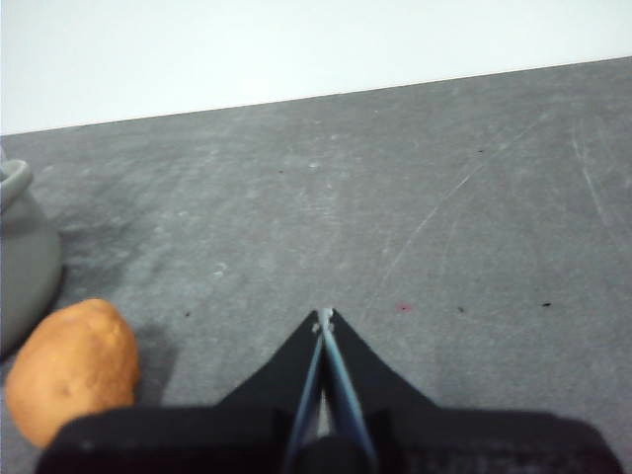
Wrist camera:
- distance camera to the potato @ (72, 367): 0.233 meters
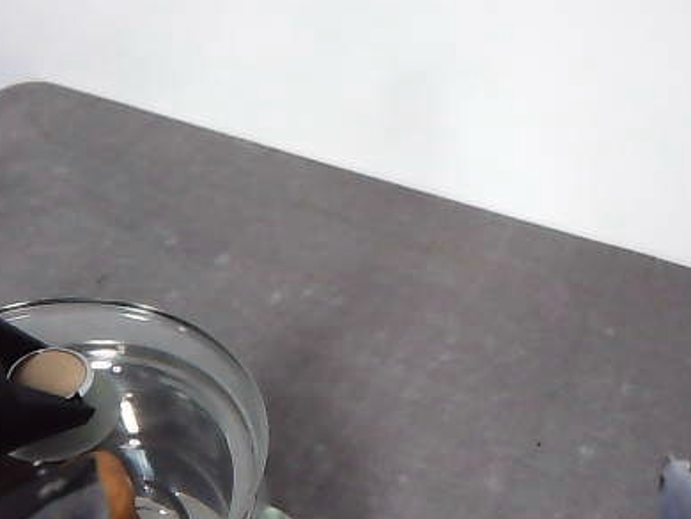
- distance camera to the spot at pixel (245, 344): 0.749 meters
